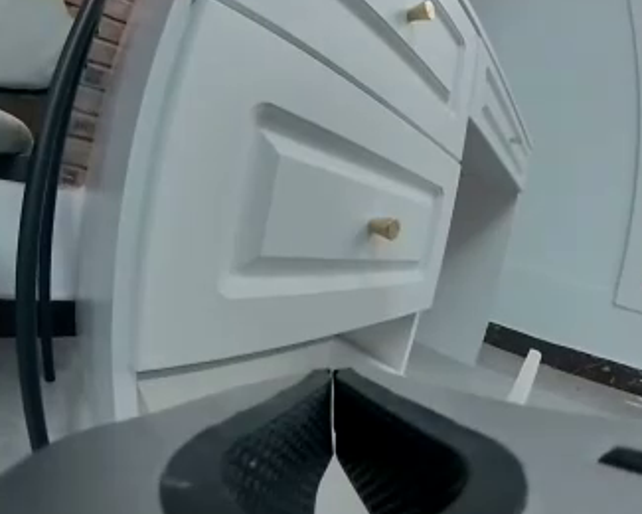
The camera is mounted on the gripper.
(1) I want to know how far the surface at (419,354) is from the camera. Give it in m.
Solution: about 0.978 m
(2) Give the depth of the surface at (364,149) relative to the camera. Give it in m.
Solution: about 0.240 m
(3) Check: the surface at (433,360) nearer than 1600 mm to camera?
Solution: yes
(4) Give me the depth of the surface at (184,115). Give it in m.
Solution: about 0.138 m
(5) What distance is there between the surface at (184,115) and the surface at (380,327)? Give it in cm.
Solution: about 42.1 cm
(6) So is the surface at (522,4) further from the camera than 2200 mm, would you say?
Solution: no
